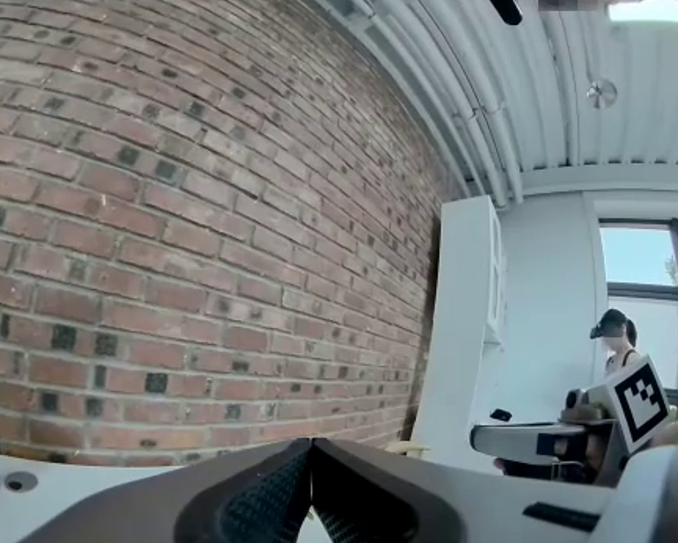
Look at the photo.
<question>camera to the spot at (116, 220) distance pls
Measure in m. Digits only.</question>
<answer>0.324</answer>
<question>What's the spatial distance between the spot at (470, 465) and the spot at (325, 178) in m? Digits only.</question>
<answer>1.239</answer>
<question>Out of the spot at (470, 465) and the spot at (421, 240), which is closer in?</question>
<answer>spot at (470, 465)</answer>
